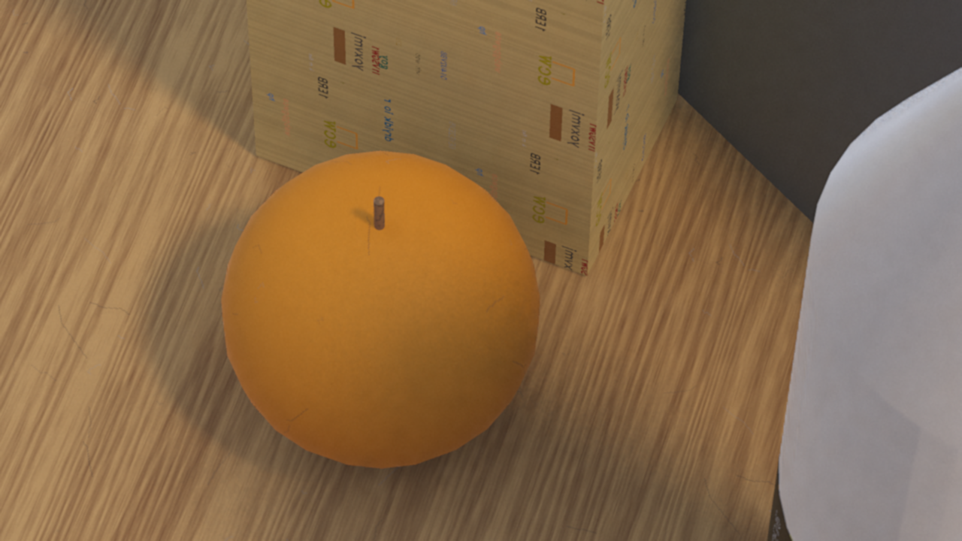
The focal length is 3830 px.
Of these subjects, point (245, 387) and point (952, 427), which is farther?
point (245, 387)

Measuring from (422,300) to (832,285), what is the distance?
21.6cm

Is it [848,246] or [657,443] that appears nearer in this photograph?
[848,246]

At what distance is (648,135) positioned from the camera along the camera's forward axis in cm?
98.3

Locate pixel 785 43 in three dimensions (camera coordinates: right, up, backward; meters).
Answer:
(0.075, 0.056, -0.941)

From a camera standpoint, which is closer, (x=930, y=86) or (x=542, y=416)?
(x=930, y=86)

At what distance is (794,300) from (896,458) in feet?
0.928

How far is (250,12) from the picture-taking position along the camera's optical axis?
940 mm

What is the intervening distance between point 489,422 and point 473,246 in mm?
46

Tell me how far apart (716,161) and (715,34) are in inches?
1.54

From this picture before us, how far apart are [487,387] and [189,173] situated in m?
0.128

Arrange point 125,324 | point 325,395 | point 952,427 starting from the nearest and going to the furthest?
point 952,427
point 325,395
point 125,324

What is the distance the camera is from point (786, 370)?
95.6 cm

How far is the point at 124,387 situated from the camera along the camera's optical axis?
95.1 centimetres

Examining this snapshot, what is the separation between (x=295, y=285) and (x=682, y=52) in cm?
15.0

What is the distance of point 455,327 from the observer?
889 mm

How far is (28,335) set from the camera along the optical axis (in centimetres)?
95.9

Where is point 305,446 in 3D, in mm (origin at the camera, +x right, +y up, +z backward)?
(-42, -42, -913)

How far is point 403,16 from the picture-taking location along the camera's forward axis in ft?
3.001

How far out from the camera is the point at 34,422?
945 mm

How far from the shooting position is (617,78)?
3.022 ft

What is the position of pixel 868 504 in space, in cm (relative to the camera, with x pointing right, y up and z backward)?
(7.1, -4.3, -70.4)

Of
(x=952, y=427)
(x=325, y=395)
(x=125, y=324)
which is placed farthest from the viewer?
(x=125, y=324)
